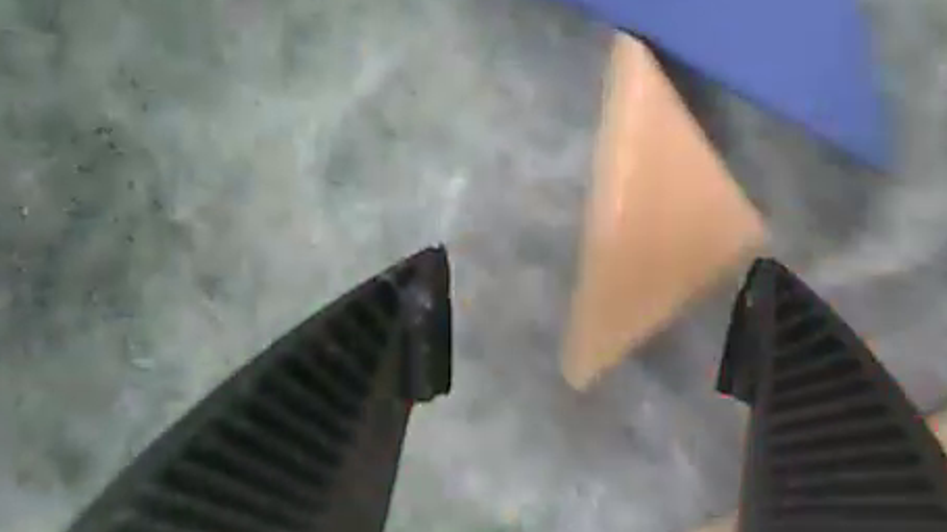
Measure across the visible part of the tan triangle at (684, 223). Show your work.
True size ≈ 2.4 cm
Endpoints: (590, 209), (765, 236)
Apparent size = sqrt((765 - 590)^2 + (236 - 209)^2) = 177 px
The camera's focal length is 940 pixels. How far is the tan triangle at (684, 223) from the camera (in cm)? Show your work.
Distance = focal length * true size / apparent size = 940 * 2.4 / 177 = 12.7 cm
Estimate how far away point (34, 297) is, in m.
0.133
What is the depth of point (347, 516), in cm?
8.7
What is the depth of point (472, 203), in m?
0.132
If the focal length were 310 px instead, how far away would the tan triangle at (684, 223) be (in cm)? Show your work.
Distance = focal length * true size / apparent size = 310 * 2.4 / 177 = 4.2 cm
